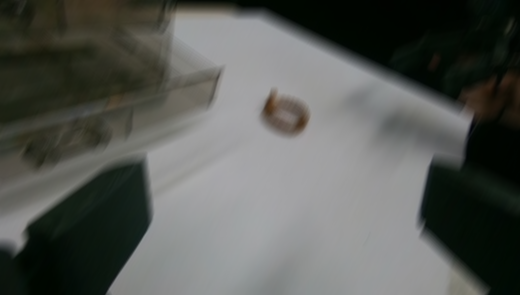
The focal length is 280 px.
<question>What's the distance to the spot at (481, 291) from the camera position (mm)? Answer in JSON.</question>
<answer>{"answer_mm": 195}</answer>
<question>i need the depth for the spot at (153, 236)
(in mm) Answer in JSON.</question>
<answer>{"answer_mm": 163}</answer>
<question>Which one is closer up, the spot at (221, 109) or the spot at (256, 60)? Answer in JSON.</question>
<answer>{"answer": "spot at (221, 109)"}</answer>
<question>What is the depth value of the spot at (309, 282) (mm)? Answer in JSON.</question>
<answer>{"answer_mm": 167}</answer>
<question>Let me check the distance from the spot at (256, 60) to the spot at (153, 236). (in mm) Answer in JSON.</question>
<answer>{"answer_mm": 321}</answer>
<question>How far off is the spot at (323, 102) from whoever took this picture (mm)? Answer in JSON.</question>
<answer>{"answer_mm": 374}</answer>
